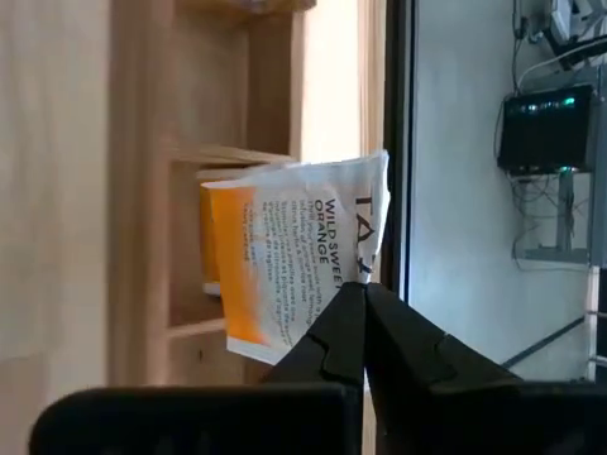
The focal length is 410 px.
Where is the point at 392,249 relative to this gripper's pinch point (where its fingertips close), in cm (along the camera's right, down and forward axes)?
(6.0, 0.0, 24.0)

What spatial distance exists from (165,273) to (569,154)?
2.49 m

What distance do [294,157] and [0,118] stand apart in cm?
12.5

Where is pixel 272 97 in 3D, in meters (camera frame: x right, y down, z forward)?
(-0.016, -0.070, 0.225)

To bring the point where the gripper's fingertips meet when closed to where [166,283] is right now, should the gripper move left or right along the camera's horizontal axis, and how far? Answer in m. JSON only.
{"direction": "left", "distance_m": 0.074}

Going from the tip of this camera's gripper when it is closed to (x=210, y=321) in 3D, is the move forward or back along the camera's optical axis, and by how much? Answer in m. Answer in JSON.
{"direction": "forward", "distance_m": 0.079}

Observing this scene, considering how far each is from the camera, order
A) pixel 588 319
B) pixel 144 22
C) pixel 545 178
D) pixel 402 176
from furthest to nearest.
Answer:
pixel 588 319 > pixel 545 178 > pixel 402 176 > pixel 144 22

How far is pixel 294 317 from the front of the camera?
0.13 metres

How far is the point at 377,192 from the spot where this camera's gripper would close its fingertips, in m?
0.03

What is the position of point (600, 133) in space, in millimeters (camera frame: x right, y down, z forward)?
(1621, -515, 2128)

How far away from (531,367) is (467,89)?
6.768 ft

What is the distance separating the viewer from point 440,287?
6.440 ft

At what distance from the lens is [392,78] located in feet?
1.09

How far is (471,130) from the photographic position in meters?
2.12

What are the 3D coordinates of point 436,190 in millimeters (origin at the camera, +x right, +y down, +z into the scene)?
(631, -176, 1901)

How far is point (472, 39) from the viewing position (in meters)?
2.10

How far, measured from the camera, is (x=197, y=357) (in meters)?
0.21

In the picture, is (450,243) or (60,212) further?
(450,243)

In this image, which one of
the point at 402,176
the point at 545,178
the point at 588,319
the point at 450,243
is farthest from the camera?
the point at 588,319

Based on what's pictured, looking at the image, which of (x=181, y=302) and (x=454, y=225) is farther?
(x=454, y=225)

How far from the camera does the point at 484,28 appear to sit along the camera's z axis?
7.207ft

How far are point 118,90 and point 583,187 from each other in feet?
9.18

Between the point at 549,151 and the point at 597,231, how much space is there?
1.786 ft

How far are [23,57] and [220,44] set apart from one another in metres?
0.09

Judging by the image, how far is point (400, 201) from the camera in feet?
1.10

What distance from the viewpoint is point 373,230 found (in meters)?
0.11
